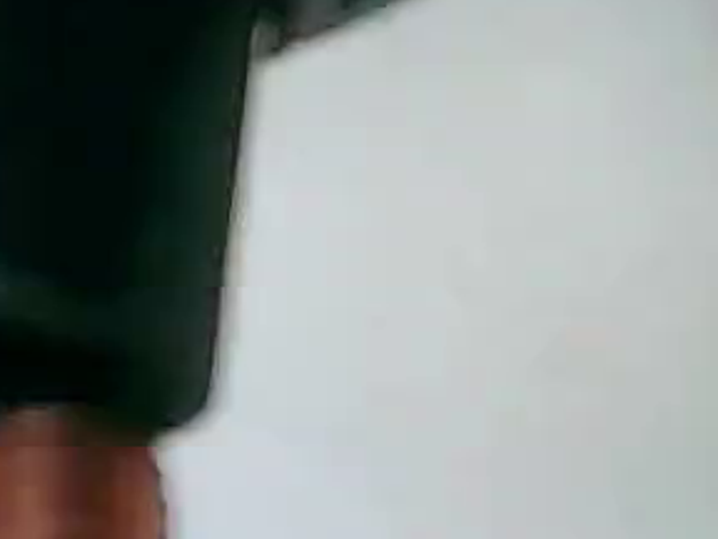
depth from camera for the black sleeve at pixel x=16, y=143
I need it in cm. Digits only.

7.0

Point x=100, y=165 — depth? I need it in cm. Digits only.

7.1

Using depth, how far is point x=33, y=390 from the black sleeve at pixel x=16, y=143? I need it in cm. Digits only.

1.5

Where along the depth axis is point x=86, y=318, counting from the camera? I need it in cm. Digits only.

6.8

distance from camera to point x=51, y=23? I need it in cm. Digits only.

7.3

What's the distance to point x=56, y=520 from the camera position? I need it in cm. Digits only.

7.0

